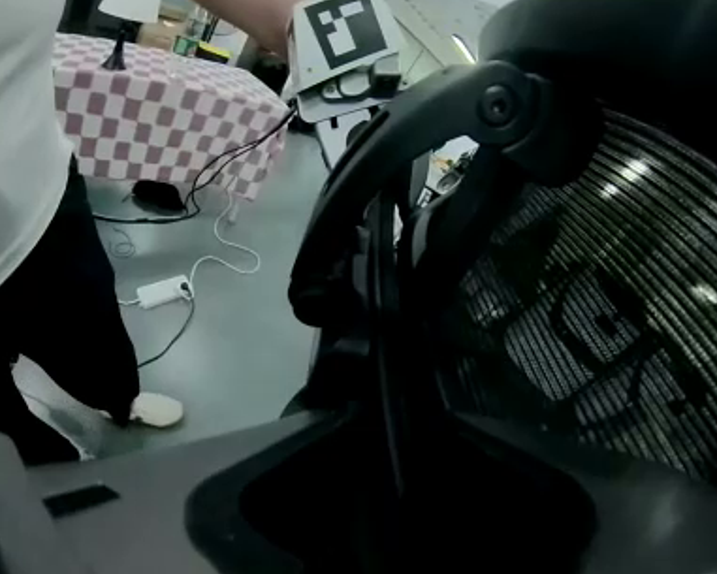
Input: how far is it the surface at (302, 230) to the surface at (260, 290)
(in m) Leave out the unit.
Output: 0.66
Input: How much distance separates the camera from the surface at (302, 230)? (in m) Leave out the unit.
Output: 1.86
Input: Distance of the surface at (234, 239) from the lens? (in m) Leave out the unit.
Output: 1.48
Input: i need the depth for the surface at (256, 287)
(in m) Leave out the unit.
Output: 1.34
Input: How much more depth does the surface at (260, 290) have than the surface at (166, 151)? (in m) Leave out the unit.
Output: 0.36
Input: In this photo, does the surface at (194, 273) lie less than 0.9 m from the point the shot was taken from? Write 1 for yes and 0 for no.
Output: 0
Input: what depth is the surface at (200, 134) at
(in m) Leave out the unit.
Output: 1.02
